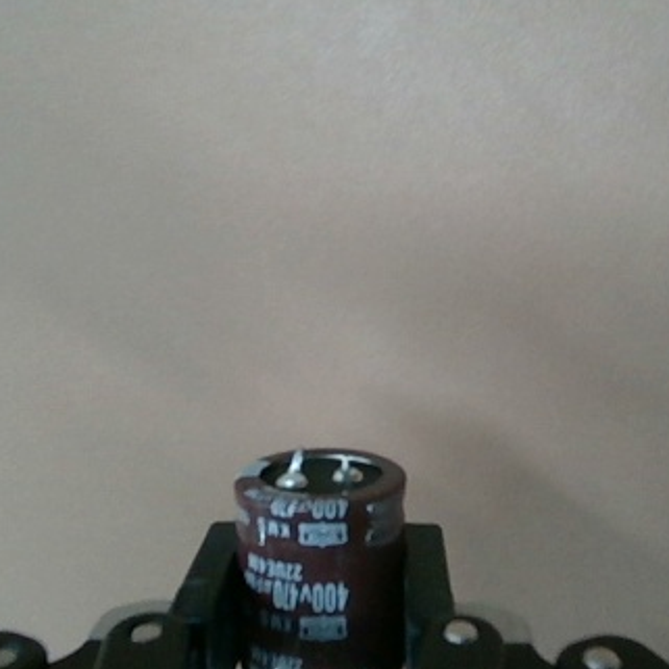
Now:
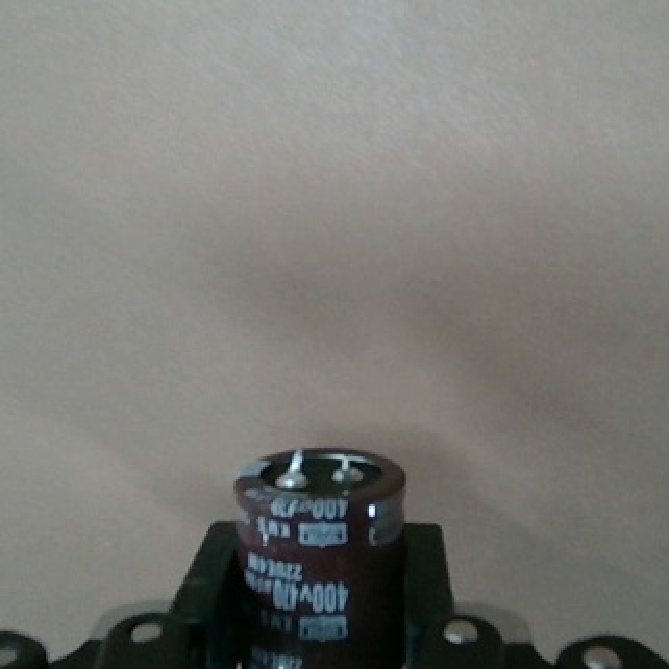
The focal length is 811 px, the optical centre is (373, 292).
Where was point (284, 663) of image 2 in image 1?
moved
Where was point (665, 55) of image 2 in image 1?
[610, 46]
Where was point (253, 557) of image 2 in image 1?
on the gripper
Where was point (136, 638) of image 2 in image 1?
on the gripper
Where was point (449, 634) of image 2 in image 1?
on the gripper
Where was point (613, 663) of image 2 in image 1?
on the gripper
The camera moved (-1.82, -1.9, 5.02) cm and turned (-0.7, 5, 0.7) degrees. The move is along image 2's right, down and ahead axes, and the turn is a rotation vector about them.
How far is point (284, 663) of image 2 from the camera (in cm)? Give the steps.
In image 1: it moved, so can't triangulate
Depth by eye ≈ 13.1 cm
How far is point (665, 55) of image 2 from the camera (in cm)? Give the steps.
In image 1: (610, 46)
Lens distortion: small
Without the rotation = (610, 46) rotated by (0.7, -5, -0.7) degrees = (533, 38)
Shift in x = 533 − 665 = -132 px
Pixels from centre = 533 − 373 = 160 px
Depth = (focal length × move right − pixels from centre × move ahead) ÷ shift = (811 × (-1.82) − 160 × 5.02) ÷ (-132) = (-1476.02 − 803.2) ÷ (-132) = -2279.22 ÷ (-132) = 17.3 cm
